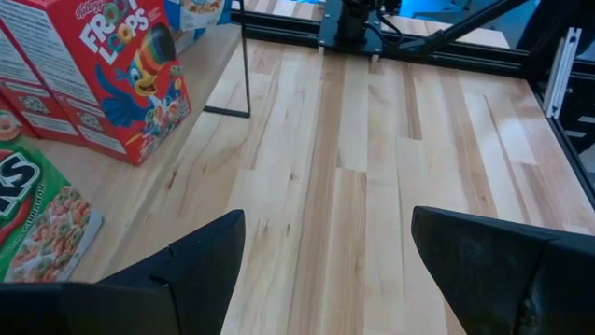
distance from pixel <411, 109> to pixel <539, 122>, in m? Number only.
0.231

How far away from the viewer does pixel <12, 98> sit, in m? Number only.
0.204

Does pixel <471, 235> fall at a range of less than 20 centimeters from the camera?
yes

